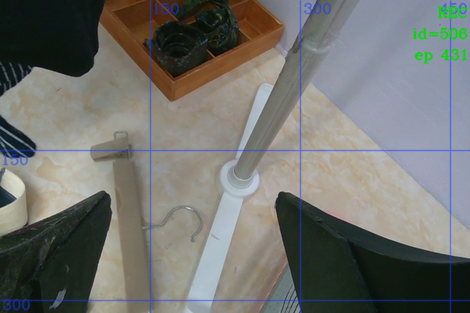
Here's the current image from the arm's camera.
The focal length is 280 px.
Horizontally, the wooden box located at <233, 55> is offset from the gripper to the right.
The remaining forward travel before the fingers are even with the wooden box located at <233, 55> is 35.8 centimetres.
